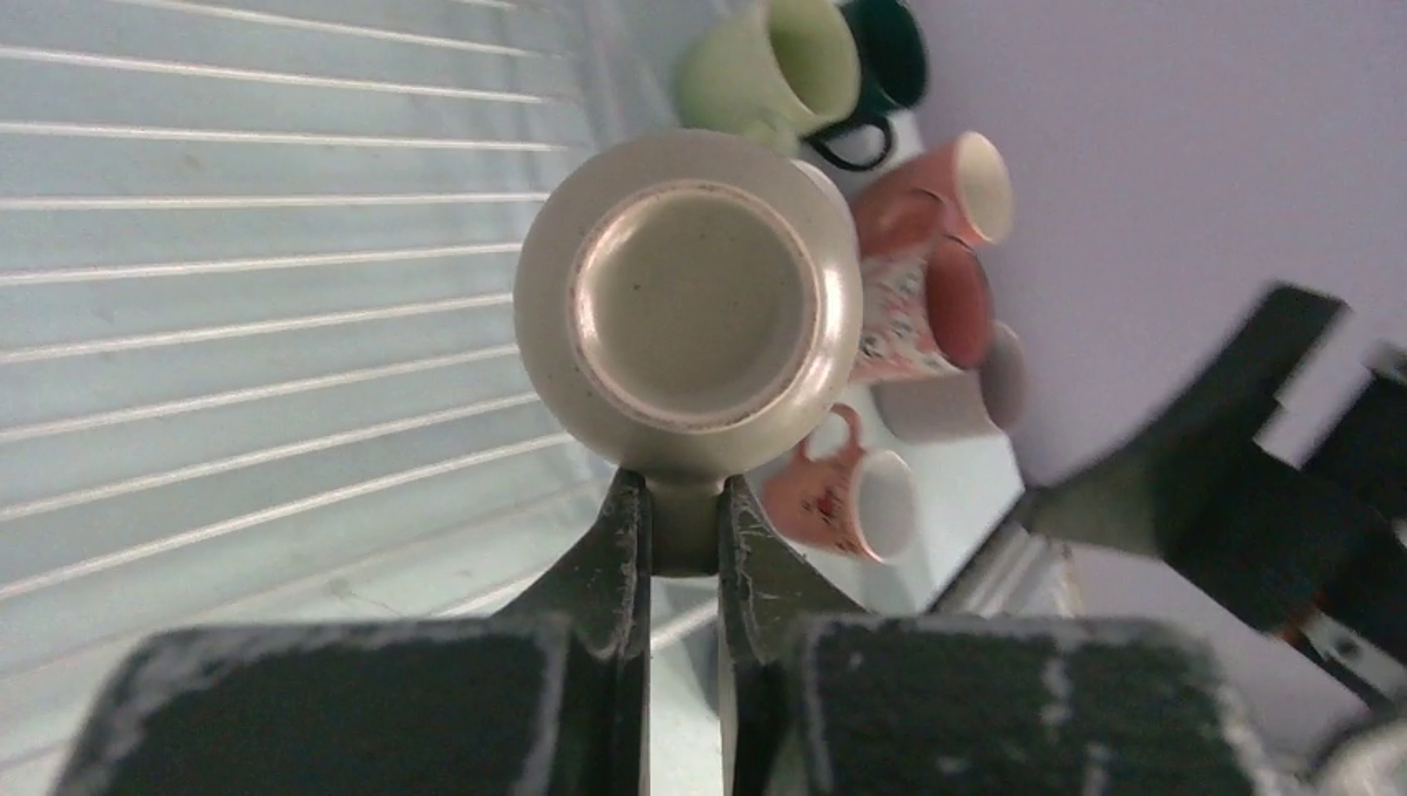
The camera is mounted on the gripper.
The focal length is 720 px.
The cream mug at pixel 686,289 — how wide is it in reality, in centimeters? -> About 6 cm.
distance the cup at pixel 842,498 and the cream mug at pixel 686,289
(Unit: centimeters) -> Looks like 33 cm.
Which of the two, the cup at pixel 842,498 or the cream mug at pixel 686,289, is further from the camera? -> The cup is the farther one.
